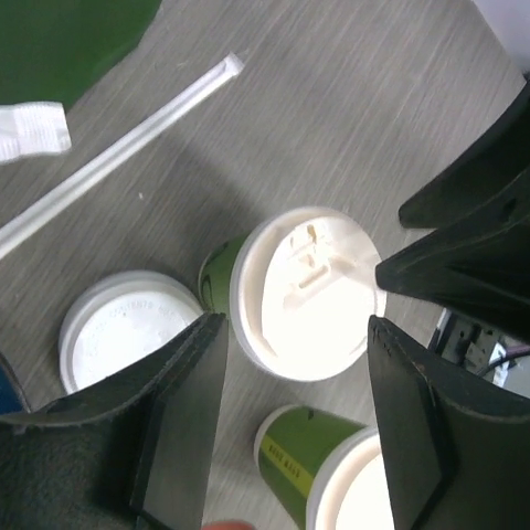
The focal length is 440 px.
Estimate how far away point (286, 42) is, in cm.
33.6
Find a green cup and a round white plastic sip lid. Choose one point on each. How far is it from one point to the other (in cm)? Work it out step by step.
Green cup: at (313, 452), depth ≈ 26.2 cm
Round white plastic sip lid: at (134, 311), depth ≈ 25.3 cm
Offset across the image ≈ 13.5 cm
Depth offset = 26.2 − 25.3 = 0.9 cm
Straight-line distance = √(offset across the image² + depth offset²) = √(13.5² + 0.9²) = 13.5 cm
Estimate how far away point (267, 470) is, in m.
0.299
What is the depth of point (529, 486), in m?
0.051
